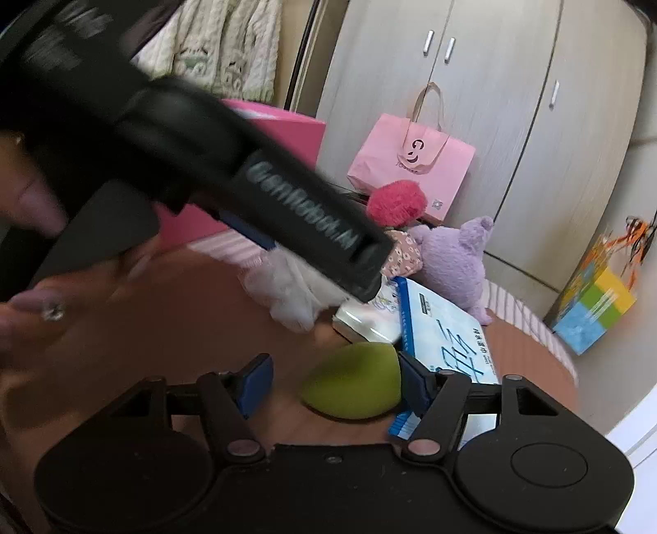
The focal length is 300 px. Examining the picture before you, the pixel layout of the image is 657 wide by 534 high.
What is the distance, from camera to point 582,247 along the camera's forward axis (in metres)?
0.761

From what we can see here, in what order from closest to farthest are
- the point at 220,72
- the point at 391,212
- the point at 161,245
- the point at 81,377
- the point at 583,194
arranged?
the point at 81,377, the point at 161,245, the point at 391,212, the point at 583,194, the point at 220,72

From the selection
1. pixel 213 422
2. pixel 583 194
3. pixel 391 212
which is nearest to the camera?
pixel 213 422

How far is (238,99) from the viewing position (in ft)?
3.245

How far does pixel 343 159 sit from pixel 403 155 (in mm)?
261

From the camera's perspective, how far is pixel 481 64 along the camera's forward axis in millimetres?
668

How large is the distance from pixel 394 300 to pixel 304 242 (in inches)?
5.49

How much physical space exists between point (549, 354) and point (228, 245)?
0.342 m

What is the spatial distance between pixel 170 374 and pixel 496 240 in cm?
101.0

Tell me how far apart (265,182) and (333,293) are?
11.9cm

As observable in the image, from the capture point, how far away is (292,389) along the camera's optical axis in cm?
16.1

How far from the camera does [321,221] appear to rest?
3.67 inches

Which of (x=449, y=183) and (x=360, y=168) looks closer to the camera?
(x=449, y=183)

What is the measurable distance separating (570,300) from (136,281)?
80.0 cm

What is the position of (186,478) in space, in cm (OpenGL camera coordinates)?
(-2.7, -3.5, -4.5)

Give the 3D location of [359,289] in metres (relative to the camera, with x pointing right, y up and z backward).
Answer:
(0.010, 0.000, -0.114)

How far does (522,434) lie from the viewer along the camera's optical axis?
5.5 cm

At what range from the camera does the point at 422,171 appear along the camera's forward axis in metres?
0.799

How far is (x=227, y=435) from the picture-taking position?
0.195 feet

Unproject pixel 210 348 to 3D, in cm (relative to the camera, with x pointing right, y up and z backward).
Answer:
(-7.0, -3.4, -16.6)

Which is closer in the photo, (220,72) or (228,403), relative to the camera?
(228,403)

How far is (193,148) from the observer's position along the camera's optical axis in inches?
2.67

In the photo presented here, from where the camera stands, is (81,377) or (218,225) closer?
(81,377)
